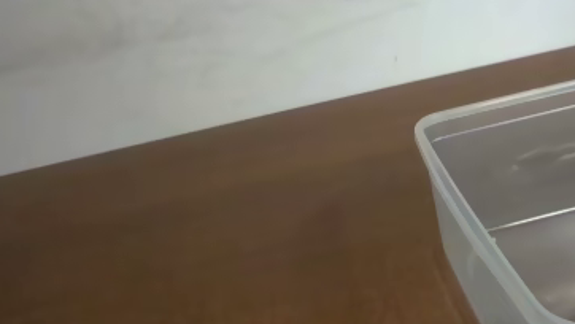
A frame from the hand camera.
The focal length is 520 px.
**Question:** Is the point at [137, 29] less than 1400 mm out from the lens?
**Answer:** yes

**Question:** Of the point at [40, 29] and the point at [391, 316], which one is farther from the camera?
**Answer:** the point at [40, 29]

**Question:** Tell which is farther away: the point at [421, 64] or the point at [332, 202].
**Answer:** the point at [421, 64]

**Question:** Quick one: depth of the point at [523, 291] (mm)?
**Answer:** roughly 195 mm

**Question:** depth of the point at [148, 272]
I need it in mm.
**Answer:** roughly 418 mm

